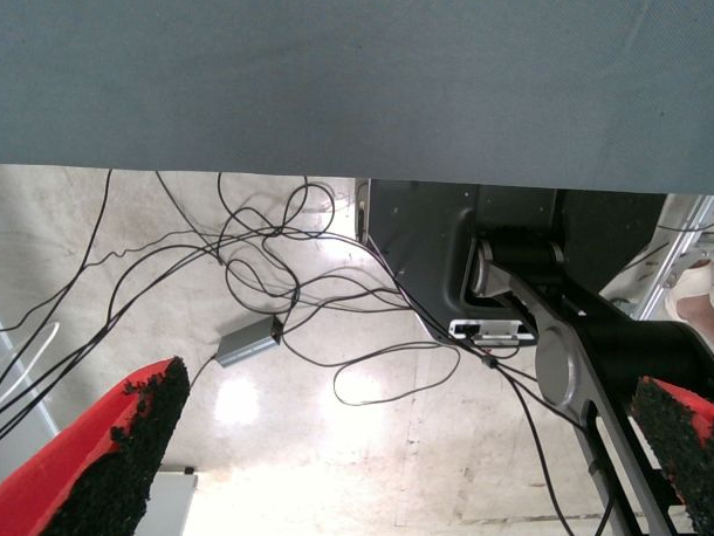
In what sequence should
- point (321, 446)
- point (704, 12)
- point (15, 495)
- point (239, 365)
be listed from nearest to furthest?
point (15, 495) → point (704, 12) → point (239, 365) → point (321, 446)

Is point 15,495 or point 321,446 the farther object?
point 321,446

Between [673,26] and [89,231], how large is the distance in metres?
1.353

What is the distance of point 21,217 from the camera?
121.4cm

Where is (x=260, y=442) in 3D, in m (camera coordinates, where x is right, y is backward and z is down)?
(-0.390, -1.840, 0.710)

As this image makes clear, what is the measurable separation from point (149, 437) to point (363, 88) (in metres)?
0.185

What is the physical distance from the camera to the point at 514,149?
0.238m

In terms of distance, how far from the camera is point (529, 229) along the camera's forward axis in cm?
93.6

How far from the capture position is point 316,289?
1.388 meters

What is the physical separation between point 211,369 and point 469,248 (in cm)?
104.9

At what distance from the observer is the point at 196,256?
1297 millimetres

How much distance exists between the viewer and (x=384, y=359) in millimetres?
1580

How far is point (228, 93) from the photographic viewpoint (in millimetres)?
218

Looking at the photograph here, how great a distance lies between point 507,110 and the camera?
22.7 centimetres

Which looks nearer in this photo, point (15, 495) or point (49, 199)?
point (15, 495)

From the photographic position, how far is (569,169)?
245 millimetres

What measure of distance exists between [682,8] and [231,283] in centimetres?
128.4

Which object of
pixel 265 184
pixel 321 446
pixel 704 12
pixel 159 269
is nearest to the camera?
pixel 704 12

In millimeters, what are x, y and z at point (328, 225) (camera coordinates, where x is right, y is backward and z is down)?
(-78, -1257, -117)

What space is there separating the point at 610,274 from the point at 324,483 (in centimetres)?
159.1

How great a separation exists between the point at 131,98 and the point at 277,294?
1.194 meters

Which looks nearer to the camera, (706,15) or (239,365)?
(706,15)

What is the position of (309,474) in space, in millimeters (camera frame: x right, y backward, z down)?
(-208, -1988, 910)
